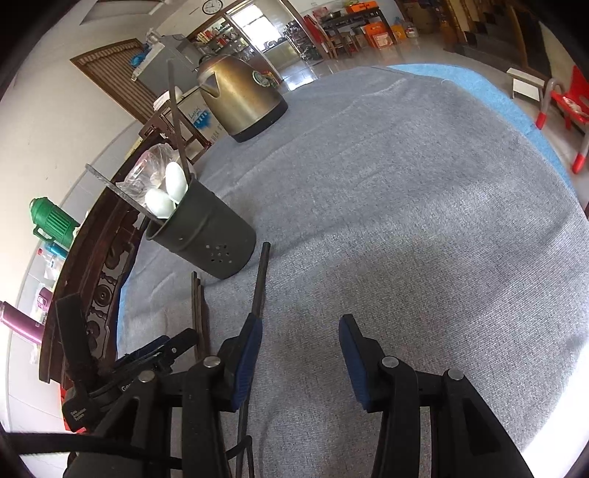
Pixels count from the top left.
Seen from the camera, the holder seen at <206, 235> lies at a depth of 0.197 m.
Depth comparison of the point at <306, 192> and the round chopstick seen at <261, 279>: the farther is the point at <306, 192>.
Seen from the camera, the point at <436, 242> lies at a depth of 0.141 m.
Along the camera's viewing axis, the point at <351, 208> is 0.197 m out.
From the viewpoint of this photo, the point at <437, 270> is 0.132 m away.
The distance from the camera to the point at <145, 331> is 0.305 m.
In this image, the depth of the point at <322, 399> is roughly 0.133 m.
